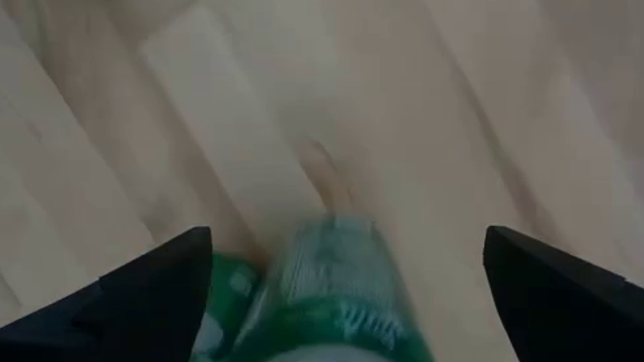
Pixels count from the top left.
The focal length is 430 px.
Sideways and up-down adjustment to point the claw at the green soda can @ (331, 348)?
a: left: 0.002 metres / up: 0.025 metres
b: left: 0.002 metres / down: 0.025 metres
b
